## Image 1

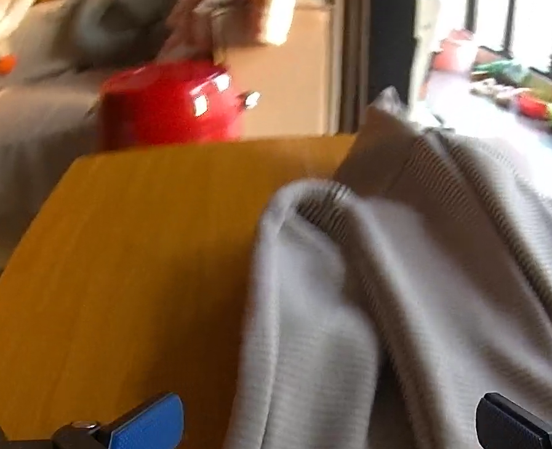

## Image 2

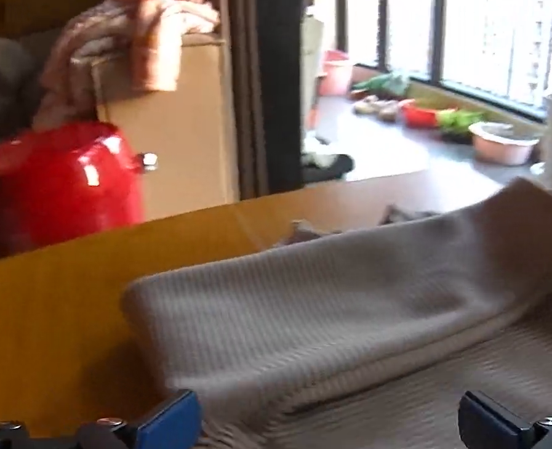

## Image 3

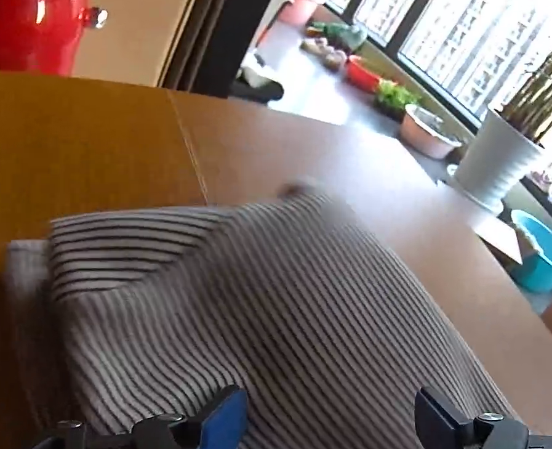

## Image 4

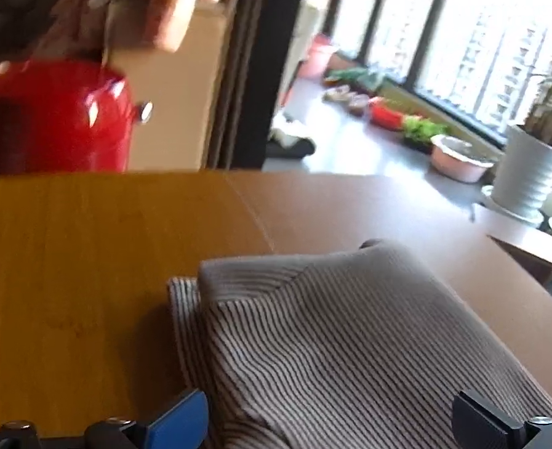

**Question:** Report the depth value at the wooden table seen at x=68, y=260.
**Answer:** 0.315 metres

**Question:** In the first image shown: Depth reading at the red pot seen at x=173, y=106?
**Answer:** 0.695 metres

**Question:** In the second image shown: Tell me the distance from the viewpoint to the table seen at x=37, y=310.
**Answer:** 0.287 metres

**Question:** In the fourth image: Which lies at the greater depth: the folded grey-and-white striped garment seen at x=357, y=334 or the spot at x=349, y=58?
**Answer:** The spot at x=349, y=58

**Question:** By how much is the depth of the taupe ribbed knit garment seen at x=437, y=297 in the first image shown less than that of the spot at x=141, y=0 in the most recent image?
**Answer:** 0.515 metres

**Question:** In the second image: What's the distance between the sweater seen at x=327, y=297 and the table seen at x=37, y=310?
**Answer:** 0.201 metres

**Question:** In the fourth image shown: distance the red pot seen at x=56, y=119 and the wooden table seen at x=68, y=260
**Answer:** 0.333 metres

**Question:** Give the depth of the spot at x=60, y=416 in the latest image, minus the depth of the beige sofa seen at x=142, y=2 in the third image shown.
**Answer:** -0.511 metres

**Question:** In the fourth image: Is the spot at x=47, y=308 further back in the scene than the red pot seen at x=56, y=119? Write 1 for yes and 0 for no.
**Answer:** 0

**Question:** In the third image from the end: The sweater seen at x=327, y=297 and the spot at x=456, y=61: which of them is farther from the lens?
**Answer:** The spot at x=456, y=61

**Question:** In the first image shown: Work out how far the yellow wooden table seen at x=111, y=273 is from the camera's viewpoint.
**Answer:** 0.321 metres

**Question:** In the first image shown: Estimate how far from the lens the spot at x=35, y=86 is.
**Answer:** 1.243 metres

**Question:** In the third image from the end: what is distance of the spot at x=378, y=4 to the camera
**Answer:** 3.282 metres

